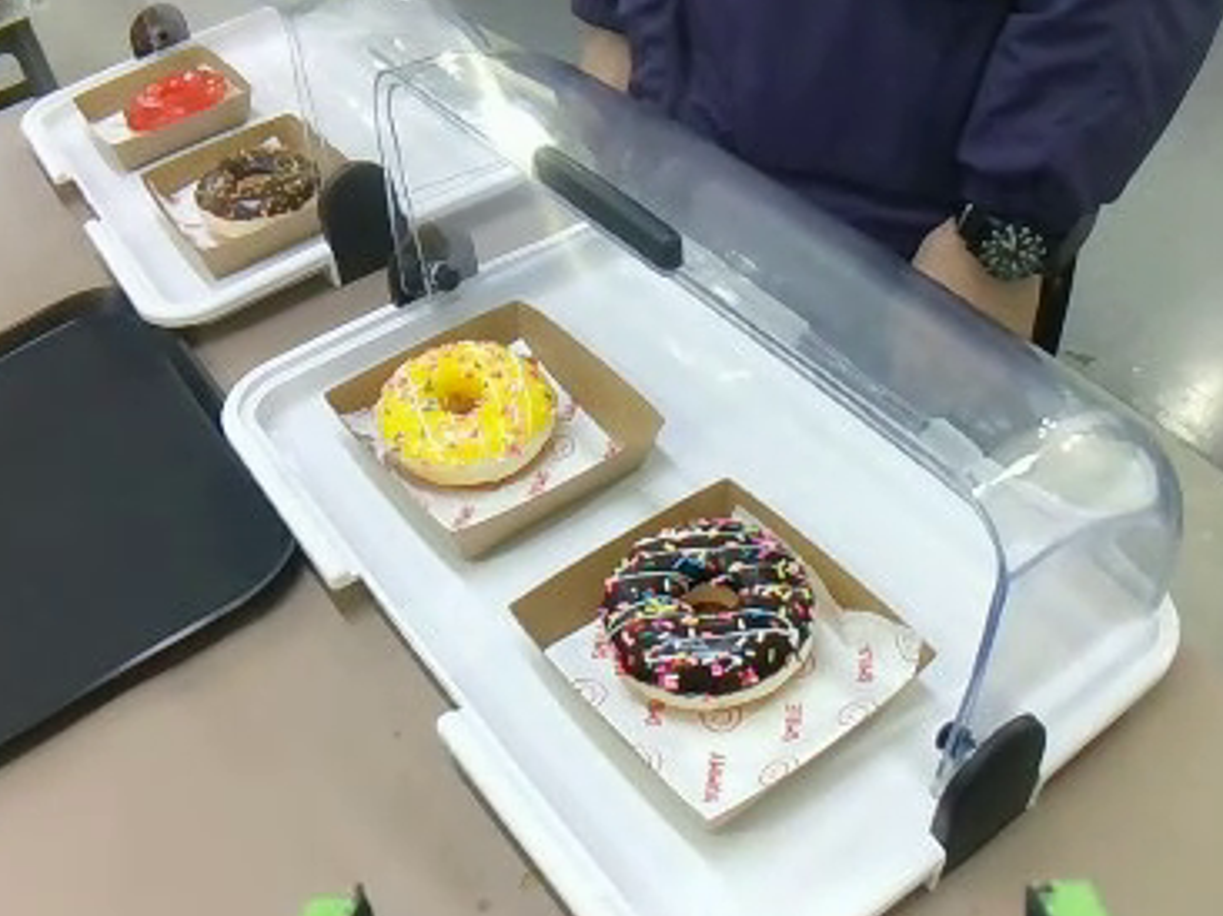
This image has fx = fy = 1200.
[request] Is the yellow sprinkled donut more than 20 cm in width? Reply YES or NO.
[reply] NO
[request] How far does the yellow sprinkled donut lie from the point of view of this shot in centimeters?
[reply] 63.6 cm
